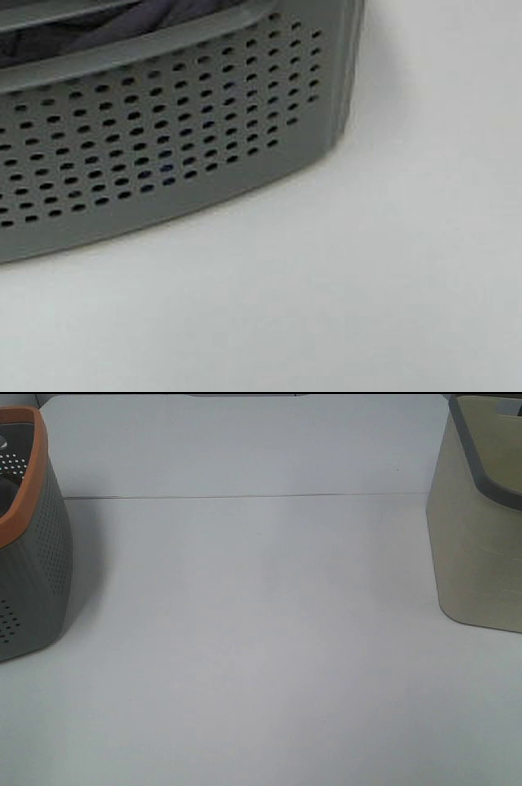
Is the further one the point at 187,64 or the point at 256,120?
the point at 256,120

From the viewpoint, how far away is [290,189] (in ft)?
1.455

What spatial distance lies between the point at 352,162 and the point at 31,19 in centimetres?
20.9

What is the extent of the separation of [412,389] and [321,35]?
15.2 centimetres

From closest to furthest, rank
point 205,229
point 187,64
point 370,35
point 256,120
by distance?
point 187,64
point 256,120
point 205,229
point 370,35

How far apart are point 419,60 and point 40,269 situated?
23.2 centimetres

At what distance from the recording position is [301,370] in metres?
0.387

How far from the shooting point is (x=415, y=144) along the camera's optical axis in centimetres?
46.0

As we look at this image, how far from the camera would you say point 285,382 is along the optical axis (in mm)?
384

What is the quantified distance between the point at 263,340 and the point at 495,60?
0.698ft

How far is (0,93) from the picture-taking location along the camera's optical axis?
1.025ft

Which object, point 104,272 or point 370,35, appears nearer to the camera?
point 104,272

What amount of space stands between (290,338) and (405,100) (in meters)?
0.153

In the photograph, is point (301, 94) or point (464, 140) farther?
point (464, 140)

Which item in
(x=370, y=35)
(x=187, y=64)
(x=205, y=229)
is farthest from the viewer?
(x=370, y=35)

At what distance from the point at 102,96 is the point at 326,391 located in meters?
0.154

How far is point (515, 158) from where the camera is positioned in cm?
45.4

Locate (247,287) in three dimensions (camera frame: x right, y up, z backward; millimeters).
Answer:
(-6, -41, -411)

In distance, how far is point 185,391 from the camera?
383mm

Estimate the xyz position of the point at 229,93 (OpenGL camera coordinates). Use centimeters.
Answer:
(-1.3, 4.2, -36.5)

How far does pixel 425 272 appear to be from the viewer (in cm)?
41.4

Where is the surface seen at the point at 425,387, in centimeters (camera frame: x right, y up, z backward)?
(6.8, -7.9, -38.2)

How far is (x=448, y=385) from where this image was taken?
1.255 ft
